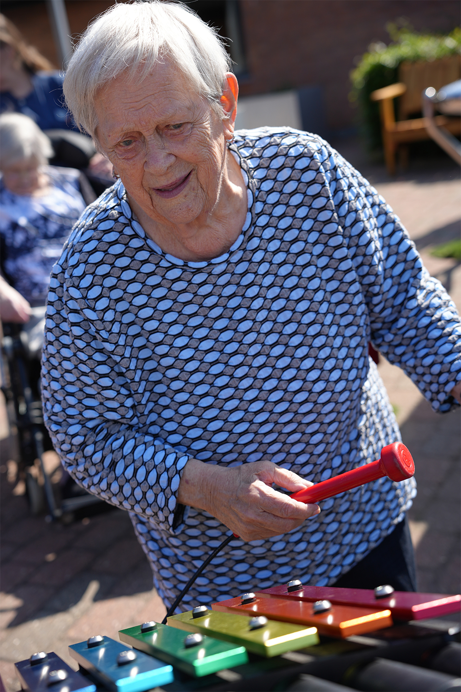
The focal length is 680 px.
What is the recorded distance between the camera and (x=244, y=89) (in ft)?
55.0

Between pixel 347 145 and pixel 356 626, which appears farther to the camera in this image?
pixel 347 145

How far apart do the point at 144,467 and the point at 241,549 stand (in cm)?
34

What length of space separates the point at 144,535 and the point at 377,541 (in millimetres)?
596

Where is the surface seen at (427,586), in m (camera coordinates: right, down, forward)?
(0.78, 0.95, 2.70)

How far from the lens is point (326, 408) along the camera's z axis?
159 centimetres

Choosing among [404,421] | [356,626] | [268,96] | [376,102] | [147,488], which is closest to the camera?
[356,626]

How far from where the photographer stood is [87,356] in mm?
1493

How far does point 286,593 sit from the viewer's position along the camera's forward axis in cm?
125

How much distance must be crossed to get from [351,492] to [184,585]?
1.56ft

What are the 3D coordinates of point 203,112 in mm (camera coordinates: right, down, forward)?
(-57, -494, 1447)

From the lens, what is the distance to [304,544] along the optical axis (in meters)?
1.64

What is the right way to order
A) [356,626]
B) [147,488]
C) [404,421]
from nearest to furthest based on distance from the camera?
[356,626]
[147,488]
[404,421]

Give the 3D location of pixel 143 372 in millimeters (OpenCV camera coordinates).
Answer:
(-194, 59, 1524)

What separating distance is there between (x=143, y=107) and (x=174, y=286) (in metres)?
0.38

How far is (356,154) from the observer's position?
1290cm

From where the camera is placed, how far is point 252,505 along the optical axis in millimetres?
1372

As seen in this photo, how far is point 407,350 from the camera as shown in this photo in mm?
1708

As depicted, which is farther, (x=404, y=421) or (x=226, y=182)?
(x=404, y=421)

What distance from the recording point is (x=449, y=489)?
3295 mm

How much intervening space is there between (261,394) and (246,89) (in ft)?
54.1

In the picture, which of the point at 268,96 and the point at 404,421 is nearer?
the point at 404,421

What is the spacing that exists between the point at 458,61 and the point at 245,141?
965 cm
